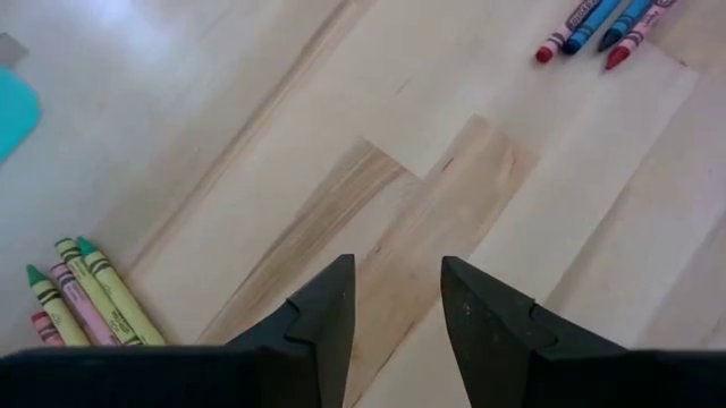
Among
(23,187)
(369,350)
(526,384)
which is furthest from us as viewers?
(23,187)

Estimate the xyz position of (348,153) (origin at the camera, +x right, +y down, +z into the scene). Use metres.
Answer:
(-0.010, -0.030, 0.203)

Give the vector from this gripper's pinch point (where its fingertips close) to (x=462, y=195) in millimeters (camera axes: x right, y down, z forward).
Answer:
(41, -25, 87)

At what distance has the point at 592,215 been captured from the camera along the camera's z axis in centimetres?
19.2

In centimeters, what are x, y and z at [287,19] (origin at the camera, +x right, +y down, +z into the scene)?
(-4.7, -11.1, 21.6)

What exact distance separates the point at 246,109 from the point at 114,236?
10.2cm

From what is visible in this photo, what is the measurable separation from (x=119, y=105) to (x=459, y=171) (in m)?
0.20

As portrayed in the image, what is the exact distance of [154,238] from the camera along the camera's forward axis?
0.20 metres

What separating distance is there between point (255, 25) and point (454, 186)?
150 millimetres

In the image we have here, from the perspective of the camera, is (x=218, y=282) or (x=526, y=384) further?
(x=218, y=282)

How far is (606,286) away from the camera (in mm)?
186

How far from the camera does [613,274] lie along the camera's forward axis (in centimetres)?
18.7

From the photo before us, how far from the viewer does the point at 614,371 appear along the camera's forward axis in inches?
1.68

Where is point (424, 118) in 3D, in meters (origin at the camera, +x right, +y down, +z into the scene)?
(0.032, -0.049, 0.204)

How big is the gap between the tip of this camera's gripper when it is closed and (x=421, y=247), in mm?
86

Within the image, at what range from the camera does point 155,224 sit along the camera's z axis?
0.662ft

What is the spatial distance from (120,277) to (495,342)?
0.670ft

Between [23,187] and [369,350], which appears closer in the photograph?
[369,350]

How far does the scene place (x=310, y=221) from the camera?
0.20 m

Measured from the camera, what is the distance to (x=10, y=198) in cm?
20.7

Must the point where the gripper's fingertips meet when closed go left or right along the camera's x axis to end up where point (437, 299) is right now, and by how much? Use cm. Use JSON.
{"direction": "right", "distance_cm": 2.7}

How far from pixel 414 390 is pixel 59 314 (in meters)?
0.19

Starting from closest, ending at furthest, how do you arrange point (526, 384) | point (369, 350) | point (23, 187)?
point (526, 384) < point (369, 350) < point (23, 187)

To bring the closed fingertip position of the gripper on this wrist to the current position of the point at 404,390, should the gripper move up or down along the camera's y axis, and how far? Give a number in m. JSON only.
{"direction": "down", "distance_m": 0.073}

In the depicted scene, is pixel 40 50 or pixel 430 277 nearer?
pixel 430 277

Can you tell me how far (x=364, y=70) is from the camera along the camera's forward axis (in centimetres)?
20.9

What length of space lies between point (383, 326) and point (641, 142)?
0.17 meters
